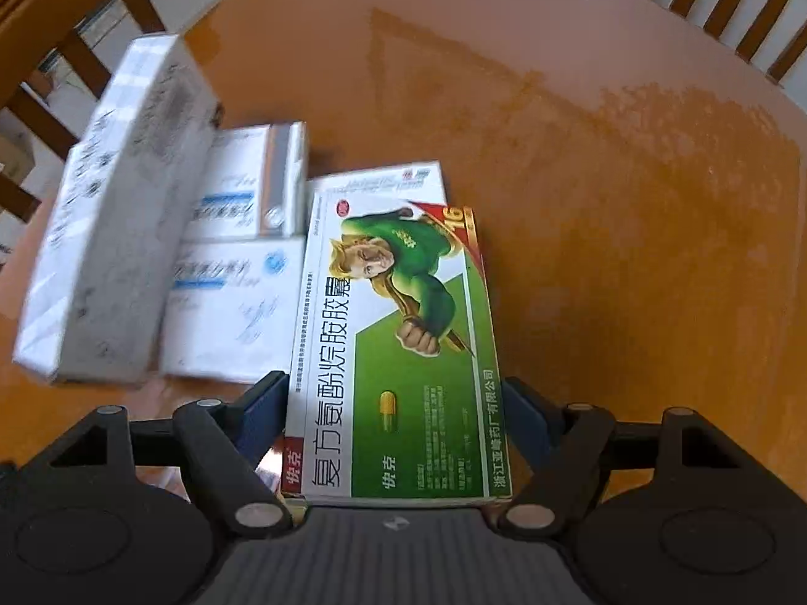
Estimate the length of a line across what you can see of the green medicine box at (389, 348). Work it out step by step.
Real size ≈ 6.3 cm
Edge pixels: (297, 348), (495, 349)
Size in the image = √((495 − 297)² + (349 − 348)²) = 198 px
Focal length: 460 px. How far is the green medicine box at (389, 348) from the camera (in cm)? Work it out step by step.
Depth = focal length × real size / size in the image = 460 × 6.3 / 198 = 14.6 cm
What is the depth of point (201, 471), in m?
0.066
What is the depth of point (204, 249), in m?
0.200
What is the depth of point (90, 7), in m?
0.338
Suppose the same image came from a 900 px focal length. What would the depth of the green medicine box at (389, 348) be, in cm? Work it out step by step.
Depth = focal length × real size / size in the image = 900 × 6.3 / 198 = 28.6 cm
